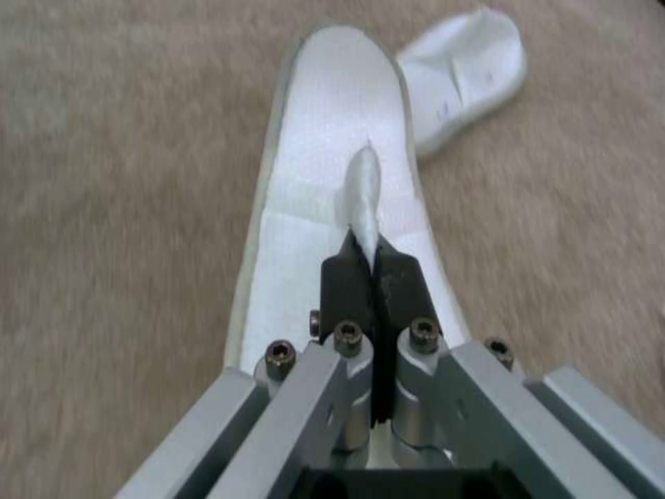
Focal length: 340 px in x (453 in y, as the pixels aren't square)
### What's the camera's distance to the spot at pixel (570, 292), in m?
0.302 m from the camera.

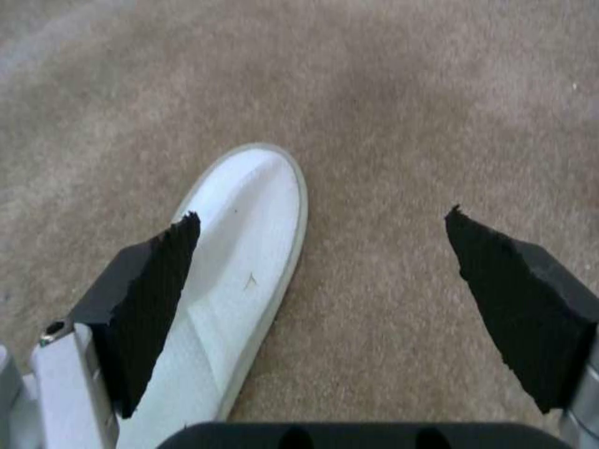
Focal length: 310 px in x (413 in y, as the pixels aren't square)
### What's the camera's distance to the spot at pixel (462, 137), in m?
0.332 m from the camera.

